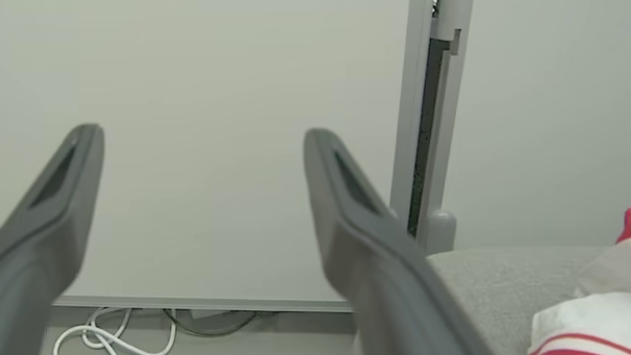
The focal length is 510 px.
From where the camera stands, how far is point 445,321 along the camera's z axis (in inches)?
2.81

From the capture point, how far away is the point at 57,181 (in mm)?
85

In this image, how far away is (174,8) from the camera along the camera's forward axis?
62.1 cm

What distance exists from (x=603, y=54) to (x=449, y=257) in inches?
15.49

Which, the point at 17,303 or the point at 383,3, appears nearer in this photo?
the point at 17,303

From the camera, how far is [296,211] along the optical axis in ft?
2.528

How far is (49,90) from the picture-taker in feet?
2.103

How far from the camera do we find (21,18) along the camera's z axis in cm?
59.5

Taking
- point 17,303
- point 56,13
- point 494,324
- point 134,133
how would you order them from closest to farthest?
point 17,303 → point 494,324 → point 56,13 → point 134,133

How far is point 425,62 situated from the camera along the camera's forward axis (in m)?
0.701

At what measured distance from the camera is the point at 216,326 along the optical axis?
88.0cm

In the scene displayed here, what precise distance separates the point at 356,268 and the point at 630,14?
0.755 metres

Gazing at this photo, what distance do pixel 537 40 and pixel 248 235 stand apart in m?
0.473

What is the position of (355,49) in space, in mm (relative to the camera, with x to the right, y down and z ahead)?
(51, -168, 679)

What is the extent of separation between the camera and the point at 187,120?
68.8 cm

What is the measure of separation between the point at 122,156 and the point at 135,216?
0.098m

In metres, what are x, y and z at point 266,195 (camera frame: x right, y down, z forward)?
(-0.074, 0.026, 0.755)

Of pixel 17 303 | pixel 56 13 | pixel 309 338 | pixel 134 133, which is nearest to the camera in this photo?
pixel 17 303

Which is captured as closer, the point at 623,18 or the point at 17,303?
the point at 17,303

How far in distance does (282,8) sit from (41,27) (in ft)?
1.055

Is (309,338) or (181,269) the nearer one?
(181,269)

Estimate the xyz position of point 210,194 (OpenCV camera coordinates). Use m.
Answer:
(-0.153, 0.025, 0.742)

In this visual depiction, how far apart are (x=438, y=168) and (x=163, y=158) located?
1.276ft
